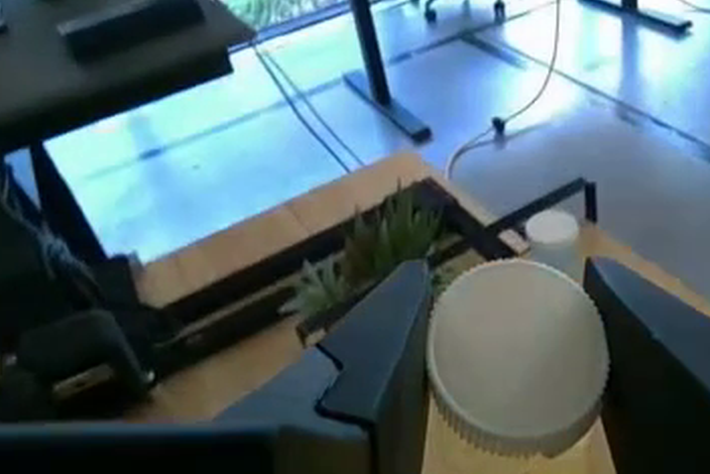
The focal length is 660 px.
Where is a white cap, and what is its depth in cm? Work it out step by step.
Position in the image: (515, 325)
Opposite edges: (518, 261), (518, 454)
Apparent size = 454 - 261 = 193 px
True size: about 2.7 cm
Distance = focal length * true size / apparent size = 660 * 2.7 / 193 = 9.2 cm
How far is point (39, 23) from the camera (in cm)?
105.6
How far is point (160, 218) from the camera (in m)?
2.445
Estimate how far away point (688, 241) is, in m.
1.884
